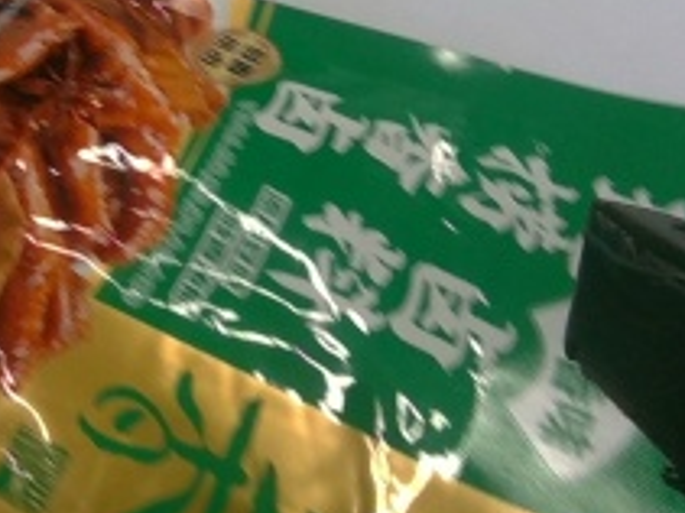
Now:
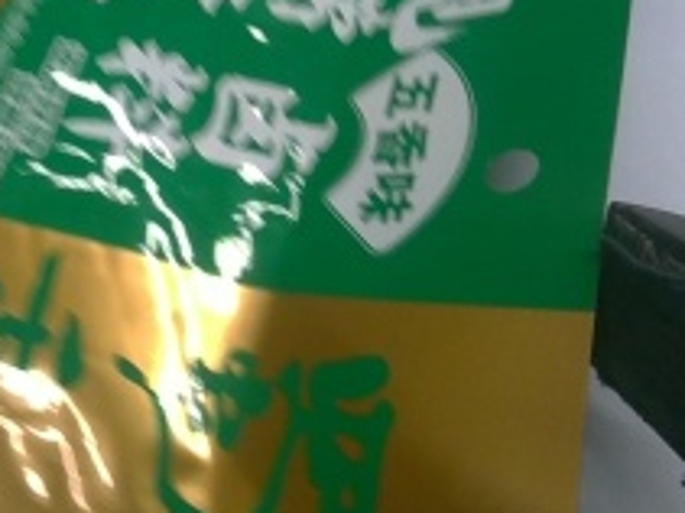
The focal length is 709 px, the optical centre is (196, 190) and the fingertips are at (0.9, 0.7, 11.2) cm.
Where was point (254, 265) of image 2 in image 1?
[439, 452]
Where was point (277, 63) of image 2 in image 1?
[467, 259]
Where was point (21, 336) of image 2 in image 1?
[219, 473]
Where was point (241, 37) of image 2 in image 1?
[436, 225]
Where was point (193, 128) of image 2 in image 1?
[390, 305]
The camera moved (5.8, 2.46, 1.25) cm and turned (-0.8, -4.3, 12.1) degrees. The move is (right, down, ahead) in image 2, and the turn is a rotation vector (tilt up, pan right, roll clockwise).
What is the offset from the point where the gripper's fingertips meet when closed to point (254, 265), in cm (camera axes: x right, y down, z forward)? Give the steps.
Same point in image 1: (439, 452)
Lens distortion: small
Corrected for the turn = (439, 452) rotated by (0.8, 4.3, -12.1) degrees = (549, 385)
Parallax in x = 549 - 254 = 295 px
Pixels from centre = 549 - 196 = 353 px
Depth = (focal length * move right - pixels from centre * move ahead) / parallax = (709 * 5.8 - 353 * 1.25) / 295 = (4112.2 - 441.25) / 295 = 3670.95 / 295 = 12.4 cm
Right of the camera = (x - centre x) * depth / focal length = (254 - 196) * 12.4 / 709 = 1.0 cm
Down from the camera = (y - centre y) * depth / focal length = (265 - 190) * 12.4 / 709 = 1.3 cm
Offset = (right, down, depth) - fingertips = (1.0, 1.3, 12.4) - (0.9, 0.7, 11.2) = (0.1, 0.6, 1.2) cm
Between the fingers? maybe
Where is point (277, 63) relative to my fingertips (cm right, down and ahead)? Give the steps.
Same point in image 1: (467, 259)
Lens distortion: small
Corrected for the turn = (467, 259) rotated by (0.8, 4.3, -12.1) degrees = (537, 185)
Parallax in x = 537 - 277 = 260 px
Pixels from centre = 537 - 196 = 341 px
Depth = (focal length * move right - pixels from centre * move ahead) / parallax = (709 * 5.8 - 341 * 1.25) / 260 = (4112.2 - 426.25) / 260 = 3685.95 / 260 = 14.2 cm
Right of the camera = (x - centre x) * depth / focal length = (277 - 196) * 14.2 / 709 = 1.6 cm
Down from the camera = (y - centre y) * depth / focal length = (63 - 190) * 14.2 / 709 = -2.5 cm
Offset = (right, down, depth) - fingertips = (1.6, -2.5, 14.2) - (0.9, 0.7, 11.2) = (0.7, -3.2, 3.0) cm
Between the fingers? no
